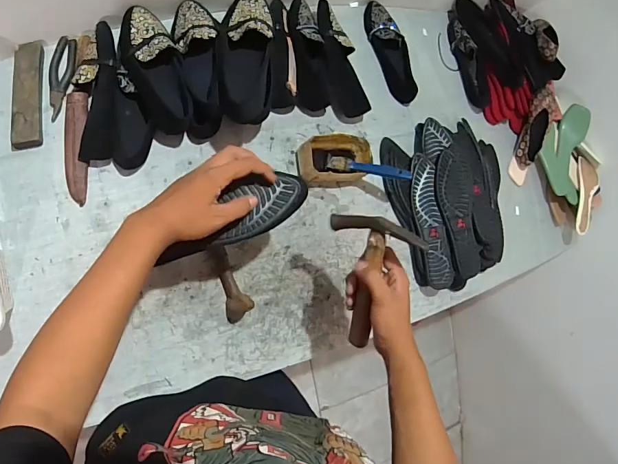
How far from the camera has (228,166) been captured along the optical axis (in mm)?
492

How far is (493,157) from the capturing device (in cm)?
98.1

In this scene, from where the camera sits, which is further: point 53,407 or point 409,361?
point 409,361

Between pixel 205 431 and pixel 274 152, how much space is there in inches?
20.34

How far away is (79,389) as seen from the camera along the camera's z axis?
1.070 feet

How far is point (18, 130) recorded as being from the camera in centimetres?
56.0

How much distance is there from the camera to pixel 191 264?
0.676m

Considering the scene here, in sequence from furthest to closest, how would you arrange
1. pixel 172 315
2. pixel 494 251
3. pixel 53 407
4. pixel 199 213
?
1. pixel 494 251
2. pixel 172 315
3. pixel 199 213
4. pixel 53 407

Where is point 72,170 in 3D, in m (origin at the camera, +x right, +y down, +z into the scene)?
(-0.372, -0.110, 0.606)

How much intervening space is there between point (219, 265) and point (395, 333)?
320 mm

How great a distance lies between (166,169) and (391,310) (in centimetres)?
43.3

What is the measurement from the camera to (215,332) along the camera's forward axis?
678 mm

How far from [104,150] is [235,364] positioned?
1.369 ft

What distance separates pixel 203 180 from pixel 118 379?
14.72 inches

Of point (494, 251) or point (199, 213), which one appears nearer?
point (199, 213)

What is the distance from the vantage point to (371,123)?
85.1cm

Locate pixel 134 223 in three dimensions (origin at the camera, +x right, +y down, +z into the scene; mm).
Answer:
(-193, -12, 446)

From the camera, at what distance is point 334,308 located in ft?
2.540

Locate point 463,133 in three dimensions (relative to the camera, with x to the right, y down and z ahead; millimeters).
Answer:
(355, -220, 888)

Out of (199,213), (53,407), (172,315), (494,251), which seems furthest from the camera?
(494,251)

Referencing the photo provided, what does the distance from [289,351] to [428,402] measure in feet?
1.017

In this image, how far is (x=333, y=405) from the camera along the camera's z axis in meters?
1.525
